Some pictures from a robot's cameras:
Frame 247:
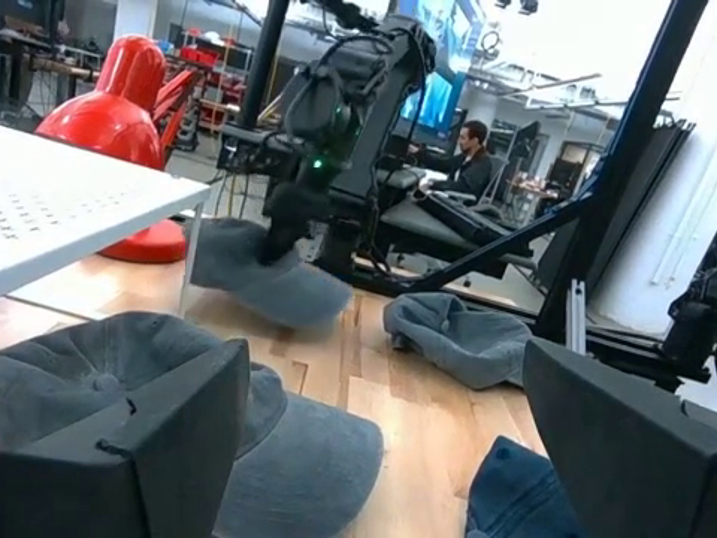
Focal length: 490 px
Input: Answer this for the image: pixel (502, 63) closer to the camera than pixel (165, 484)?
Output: no
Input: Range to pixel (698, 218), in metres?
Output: 3.26
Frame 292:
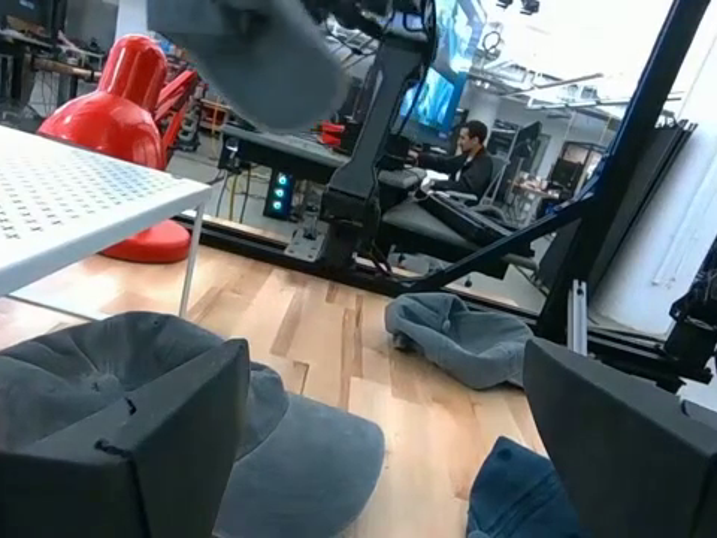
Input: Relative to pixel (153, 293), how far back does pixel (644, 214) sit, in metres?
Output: 2.97
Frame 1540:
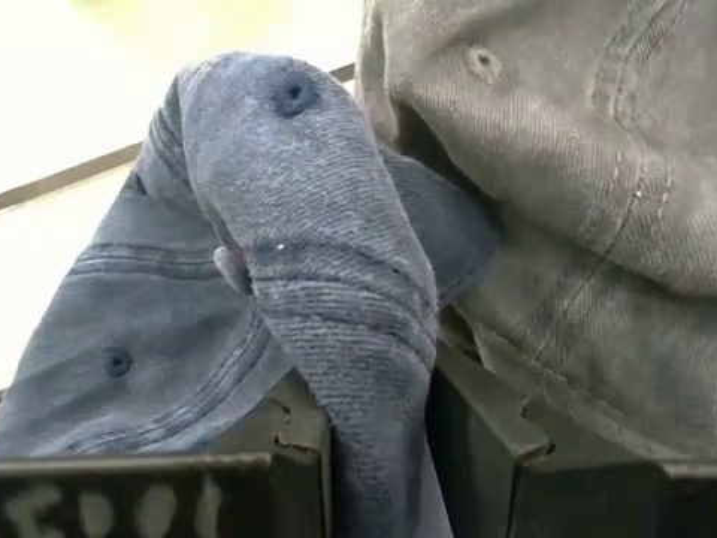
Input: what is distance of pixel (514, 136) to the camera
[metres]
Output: 0.10
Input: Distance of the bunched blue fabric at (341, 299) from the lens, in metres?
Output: 0.08
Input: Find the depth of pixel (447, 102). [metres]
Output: 0.10
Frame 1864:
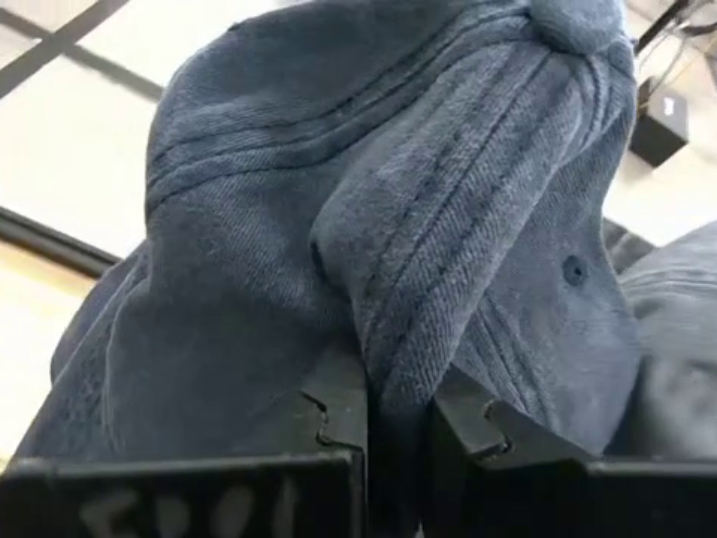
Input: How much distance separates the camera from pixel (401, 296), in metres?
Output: 0.08
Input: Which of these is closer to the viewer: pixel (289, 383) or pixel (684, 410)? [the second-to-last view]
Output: pixel (289, 383)
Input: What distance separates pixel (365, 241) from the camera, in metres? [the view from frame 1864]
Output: 0.09
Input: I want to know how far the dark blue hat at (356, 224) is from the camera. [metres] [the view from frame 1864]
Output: 0.09
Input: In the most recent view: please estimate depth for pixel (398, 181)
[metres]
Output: 0.09
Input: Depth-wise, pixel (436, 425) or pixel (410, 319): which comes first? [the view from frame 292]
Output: pixel (436, 425)
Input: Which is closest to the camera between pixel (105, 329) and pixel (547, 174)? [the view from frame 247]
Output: pixel (105, 329)
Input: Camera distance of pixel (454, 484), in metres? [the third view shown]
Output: 0.08
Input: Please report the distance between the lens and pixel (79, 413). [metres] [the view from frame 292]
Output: 0.28
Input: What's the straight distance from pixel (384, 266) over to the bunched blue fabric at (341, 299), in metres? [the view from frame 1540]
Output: 0.01
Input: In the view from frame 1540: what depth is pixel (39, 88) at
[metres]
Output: 1.78
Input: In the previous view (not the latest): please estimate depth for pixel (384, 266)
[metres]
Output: 0.08
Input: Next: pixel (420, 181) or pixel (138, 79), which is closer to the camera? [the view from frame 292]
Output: pixel (138, 79)
